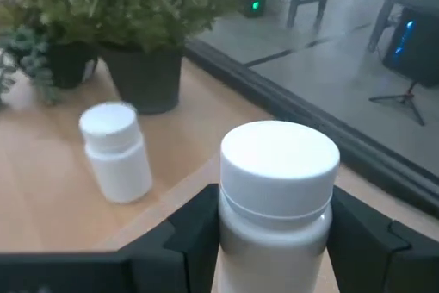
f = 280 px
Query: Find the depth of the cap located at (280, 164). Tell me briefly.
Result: Maybe 7.8 centimeters.
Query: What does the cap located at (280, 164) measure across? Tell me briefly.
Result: Looks like 3.2 centimeters.
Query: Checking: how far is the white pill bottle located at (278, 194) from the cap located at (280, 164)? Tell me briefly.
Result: About 0.8 centimeters, straight-line.
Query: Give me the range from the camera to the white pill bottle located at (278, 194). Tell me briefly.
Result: 7.5 centimeters, roughly.
